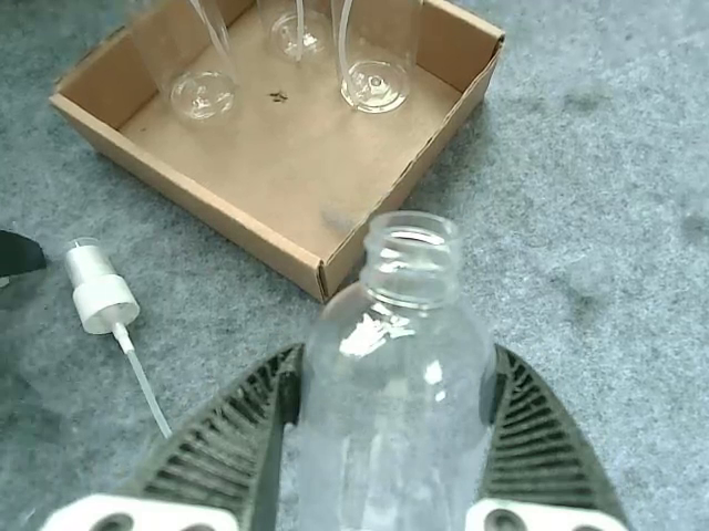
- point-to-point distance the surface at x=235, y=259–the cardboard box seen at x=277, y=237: 5.1 cm
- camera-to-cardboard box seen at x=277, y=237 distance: 19.5 cm
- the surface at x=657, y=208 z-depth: 24.6 cm
